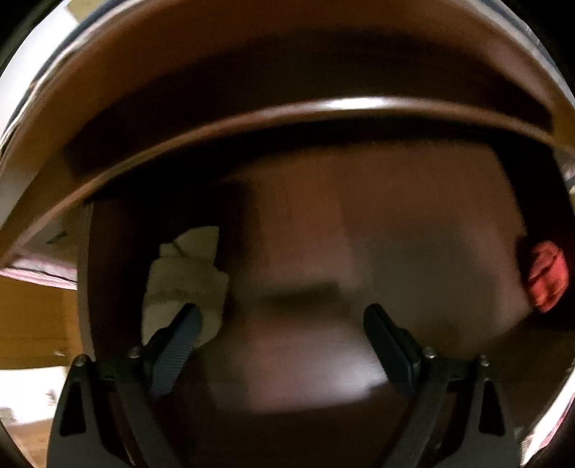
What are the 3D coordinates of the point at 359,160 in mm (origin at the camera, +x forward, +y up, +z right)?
(176, 76, 68)

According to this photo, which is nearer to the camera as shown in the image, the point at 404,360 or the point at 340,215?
the point at 404,360

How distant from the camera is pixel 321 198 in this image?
174 millimetres

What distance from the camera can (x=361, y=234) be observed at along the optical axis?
0.543 ft

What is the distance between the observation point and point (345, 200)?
0.17 metres

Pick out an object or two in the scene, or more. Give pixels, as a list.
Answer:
- red underwear (548, 275)
- crumpled cream underwear (185, 277)

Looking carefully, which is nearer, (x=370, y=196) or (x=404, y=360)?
(x=404, y=360)

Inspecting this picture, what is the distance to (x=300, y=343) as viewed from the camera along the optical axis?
15.6 cm

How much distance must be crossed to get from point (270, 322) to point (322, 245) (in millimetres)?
70

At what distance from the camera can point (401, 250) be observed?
0.526ft

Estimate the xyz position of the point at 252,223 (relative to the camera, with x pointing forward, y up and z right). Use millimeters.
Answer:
(176, 19, -24)

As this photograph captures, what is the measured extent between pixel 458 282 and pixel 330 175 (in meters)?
0.15

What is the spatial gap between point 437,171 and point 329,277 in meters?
0.15

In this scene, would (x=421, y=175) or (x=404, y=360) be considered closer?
(x=404, y=360)

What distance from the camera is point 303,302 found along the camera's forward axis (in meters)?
0.16

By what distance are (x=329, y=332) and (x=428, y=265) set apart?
0.328 ft

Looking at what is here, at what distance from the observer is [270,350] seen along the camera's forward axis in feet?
0.52

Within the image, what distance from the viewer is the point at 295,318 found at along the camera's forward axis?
16.0cm
